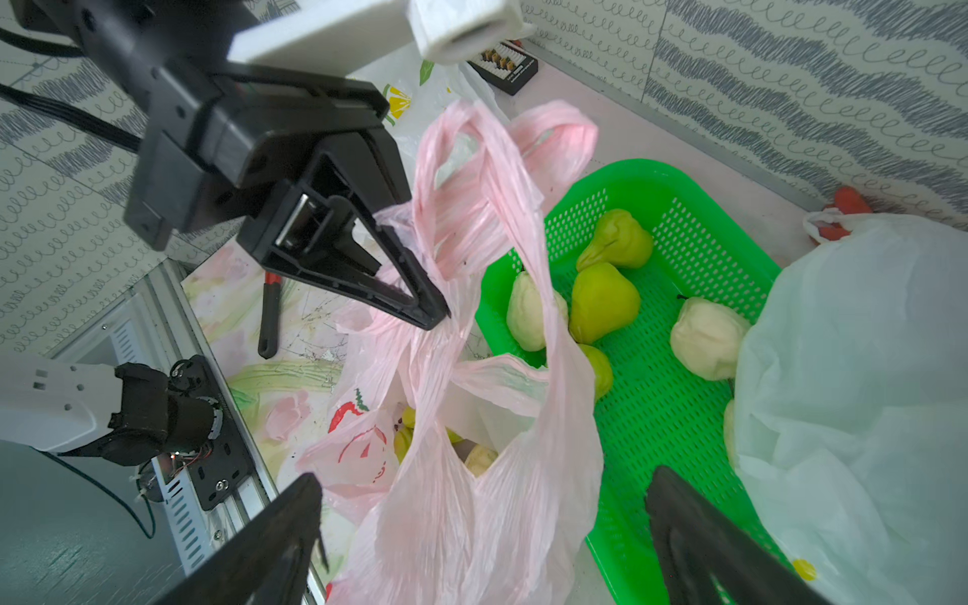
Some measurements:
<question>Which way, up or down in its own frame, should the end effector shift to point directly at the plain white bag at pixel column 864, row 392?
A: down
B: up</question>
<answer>A: down</answer>
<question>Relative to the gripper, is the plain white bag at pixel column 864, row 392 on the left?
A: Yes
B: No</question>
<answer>B: No</answer>
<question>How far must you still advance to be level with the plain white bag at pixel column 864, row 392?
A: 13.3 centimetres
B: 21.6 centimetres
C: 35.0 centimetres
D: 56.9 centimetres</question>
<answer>A: 13.3 centimetres</answer>
